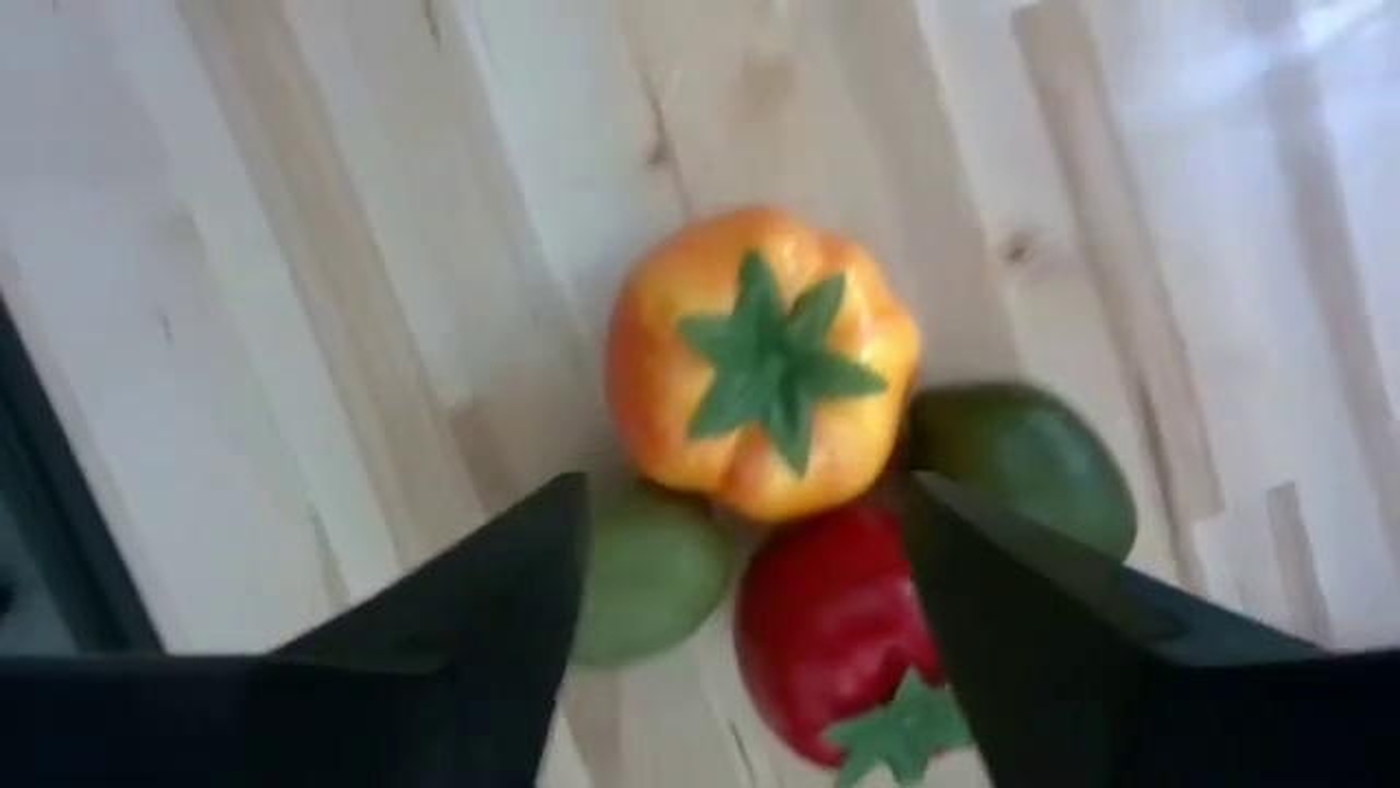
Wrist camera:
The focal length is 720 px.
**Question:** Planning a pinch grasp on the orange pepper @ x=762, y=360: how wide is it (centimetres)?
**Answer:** About 7.4 centimetres

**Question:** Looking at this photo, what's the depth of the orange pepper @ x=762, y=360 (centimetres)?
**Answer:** About 16.2 centimetres

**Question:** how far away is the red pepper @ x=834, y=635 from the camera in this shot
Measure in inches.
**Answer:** About 6.9 inches

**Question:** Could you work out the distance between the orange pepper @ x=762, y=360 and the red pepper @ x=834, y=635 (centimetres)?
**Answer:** About 7.1 centimetres

